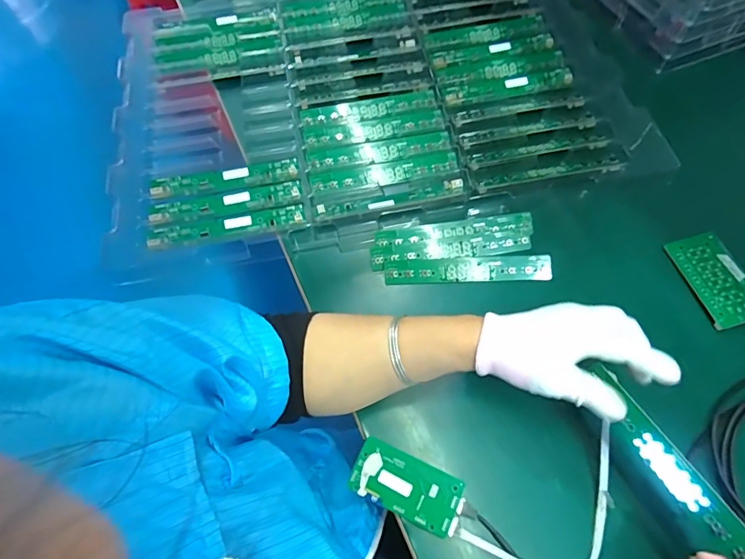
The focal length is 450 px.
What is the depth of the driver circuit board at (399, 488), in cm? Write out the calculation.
Edges: (355, 462), (458, 513)
Real size ≈ 10.1 cm
Apparent size = sqrt((458 - 355)^2 + (513 - 462)^2) = 115 px
Distance = focal length * real size / apparent size = 450 * 10.1 / 115 = 39.5 cm
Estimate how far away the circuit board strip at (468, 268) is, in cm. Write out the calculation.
Edges: (383, 272), (551, 267)
Real size ≈ 18.4 cm
Apparent size = sqrt((551 - 383)^2 + (272 - 267)^2) = 168 px
Distance = focal length * real size / apparent size = 450 * 18.4 / 168 = 49.3 cm
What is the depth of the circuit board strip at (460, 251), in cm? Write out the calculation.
Edges: (370, 260), (531, 242)
Real size ≈ 18.0 cm
Apparent size = sqrt((531 - 370)^2 + (260 - 242)^2) = 162 px
Distance = focal length * real size / apparent size = 450 * 18.0 / 162 = 50.0 cm
